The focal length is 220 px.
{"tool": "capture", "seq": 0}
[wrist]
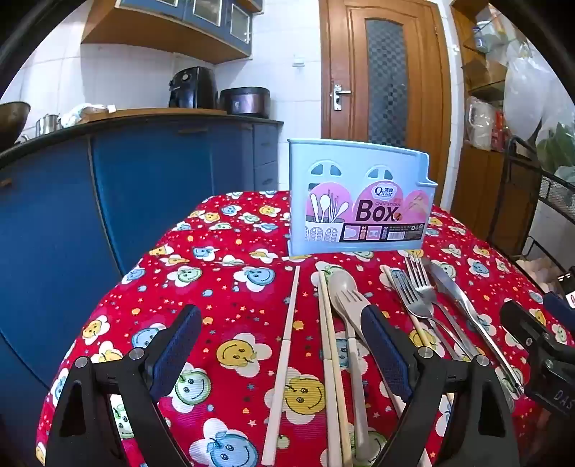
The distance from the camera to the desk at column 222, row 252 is 280 millimetres.
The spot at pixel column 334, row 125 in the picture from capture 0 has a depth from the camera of 1218 millimetres.
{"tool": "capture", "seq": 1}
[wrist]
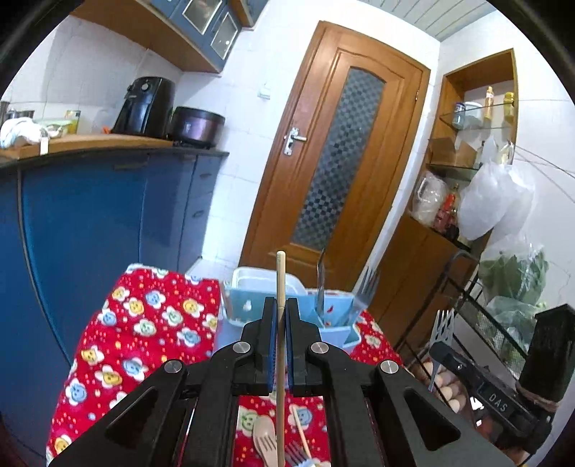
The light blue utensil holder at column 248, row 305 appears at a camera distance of 261 millimetres.
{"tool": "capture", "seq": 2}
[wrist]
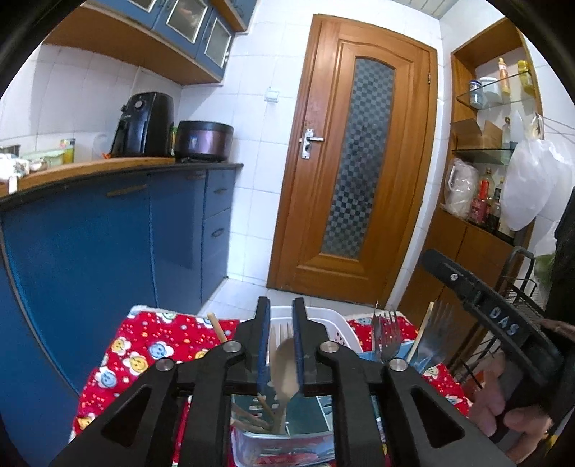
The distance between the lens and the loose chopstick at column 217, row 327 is 129 millimetres.
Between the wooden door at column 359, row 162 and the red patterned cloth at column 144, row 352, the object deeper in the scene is the wooden door.
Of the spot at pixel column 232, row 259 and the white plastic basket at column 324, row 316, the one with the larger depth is the spot at pixel column 232, row 259.
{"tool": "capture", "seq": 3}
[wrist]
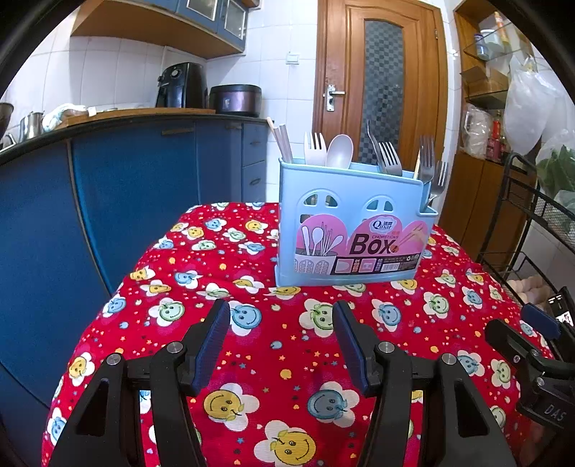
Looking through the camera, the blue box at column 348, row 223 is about 205 millimetres away.
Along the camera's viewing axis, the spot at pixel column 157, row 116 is 453 millimetres out.
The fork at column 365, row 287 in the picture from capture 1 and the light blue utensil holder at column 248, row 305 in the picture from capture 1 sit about 160 millimetres from each other.
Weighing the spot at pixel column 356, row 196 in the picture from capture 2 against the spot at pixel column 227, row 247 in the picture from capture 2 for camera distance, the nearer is the spot at pixel column 356, row 196 in the picture from capture 2.
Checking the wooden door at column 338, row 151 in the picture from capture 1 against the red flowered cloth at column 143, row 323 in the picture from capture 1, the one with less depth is the red flowered cloth.
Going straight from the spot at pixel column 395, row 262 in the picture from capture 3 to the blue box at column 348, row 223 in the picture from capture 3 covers 87 millimetres.
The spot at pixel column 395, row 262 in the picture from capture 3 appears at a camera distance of 238 millimetres.
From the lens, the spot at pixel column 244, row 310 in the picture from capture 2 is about 1253 millimetres away.
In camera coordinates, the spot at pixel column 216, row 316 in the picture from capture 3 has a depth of 98 millimetres.
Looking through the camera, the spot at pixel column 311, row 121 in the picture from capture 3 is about 1235 millimetres away.
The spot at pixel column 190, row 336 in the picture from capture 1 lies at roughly 311 millimetres from the camera.
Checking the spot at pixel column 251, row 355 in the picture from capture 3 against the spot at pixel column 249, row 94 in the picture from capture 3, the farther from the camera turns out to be the spot at pixel column 249, row 94 in the picture from capture 3.
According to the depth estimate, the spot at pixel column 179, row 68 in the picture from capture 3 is 656 millimetres from the camera.
